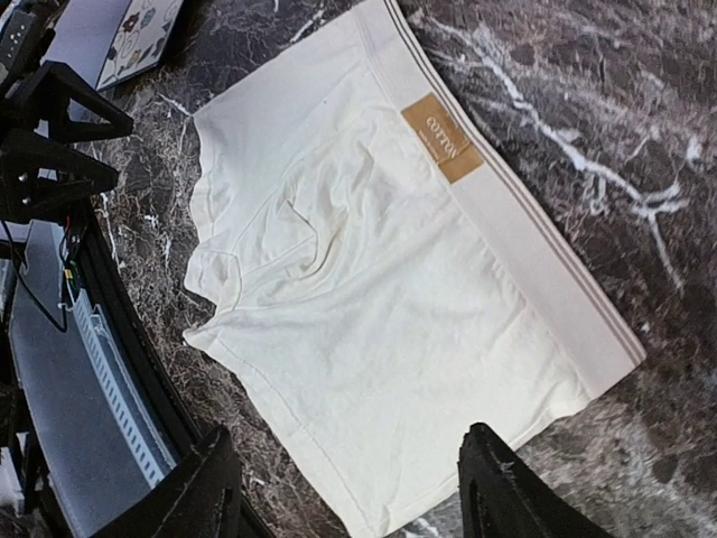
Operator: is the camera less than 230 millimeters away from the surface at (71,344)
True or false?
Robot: False
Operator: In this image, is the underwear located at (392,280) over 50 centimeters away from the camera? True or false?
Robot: False
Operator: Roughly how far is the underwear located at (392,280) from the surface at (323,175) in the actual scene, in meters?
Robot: 0.084 meters
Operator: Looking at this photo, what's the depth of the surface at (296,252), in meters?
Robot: 0.246 meters
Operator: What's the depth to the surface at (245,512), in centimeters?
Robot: 26.0 centimeters
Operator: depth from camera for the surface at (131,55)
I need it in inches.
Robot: 16.8 inches
